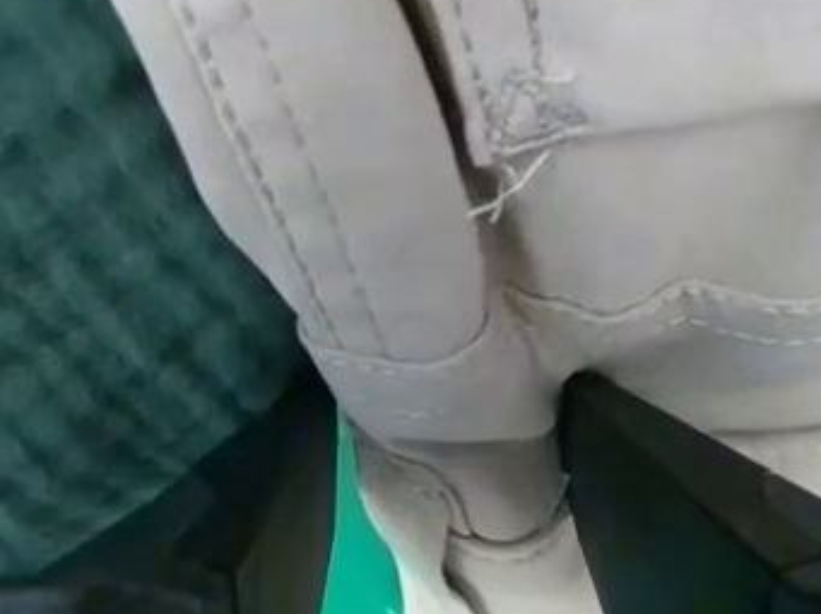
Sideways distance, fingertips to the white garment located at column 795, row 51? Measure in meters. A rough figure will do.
0.03 m right, more or less.
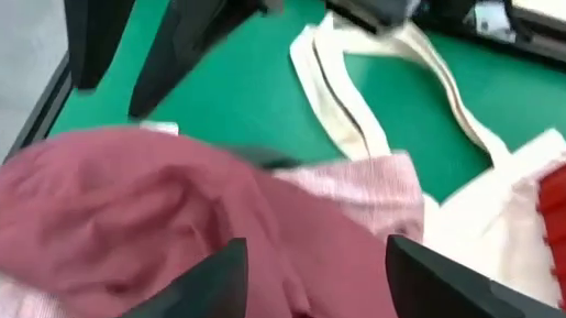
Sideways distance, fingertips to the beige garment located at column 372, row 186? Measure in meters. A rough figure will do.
0.05 m right, more or less.
